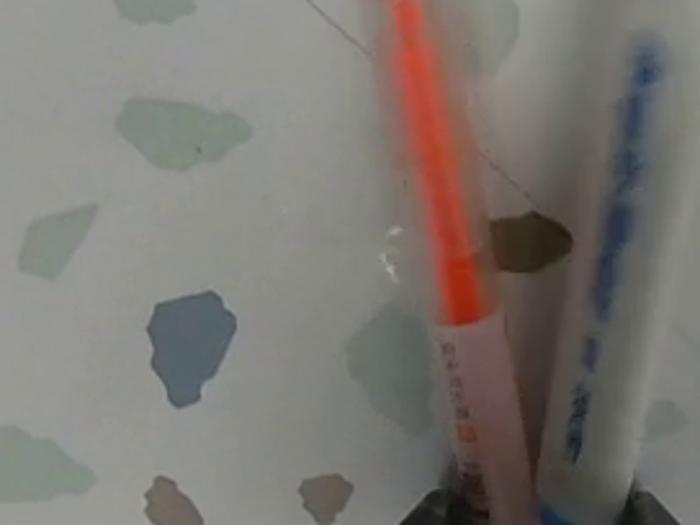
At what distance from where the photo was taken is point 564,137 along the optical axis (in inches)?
4.72

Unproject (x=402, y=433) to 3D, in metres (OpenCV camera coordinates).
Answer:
(0.007, 0.024, 0.144)

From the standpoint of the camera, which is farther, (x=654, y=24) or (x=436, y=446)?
(x=436, y=446)

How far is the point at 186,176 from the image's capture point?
0.438ft

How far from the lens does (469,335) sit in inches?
5.03

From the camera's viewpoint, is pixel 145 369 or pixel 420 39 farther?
pixel 145 369

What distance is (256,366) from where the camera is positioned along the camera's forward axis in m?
0.144

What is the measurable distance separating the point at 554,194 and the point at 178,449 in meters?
0.068

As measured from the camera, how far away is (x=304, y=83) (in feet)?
0.409

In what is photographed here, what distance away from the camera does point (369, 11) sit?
0.119m

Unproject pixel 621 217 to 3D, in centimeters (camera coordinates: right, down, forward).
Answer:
(3.2, -0.6, 12.0)

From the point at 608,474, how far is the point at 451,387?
1.00 inches

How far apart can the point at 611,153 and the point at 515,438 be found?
41mm

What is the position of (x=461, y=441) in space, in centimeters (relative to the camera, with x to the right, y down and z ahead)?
(1.5, 2.4, 13.7)

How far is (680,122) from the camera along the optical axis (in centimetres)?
11.4

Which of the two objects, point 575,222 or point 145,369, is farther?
point 145,369

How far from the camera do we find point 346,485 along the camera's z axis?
15.0 centimetres

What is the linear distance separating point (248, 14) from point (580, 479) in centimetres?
7.2

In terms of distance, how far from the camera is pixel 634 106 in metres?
0.115

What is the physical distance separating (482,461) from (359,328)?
0.025 metres

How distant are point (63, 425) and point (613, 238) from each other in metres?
0.085
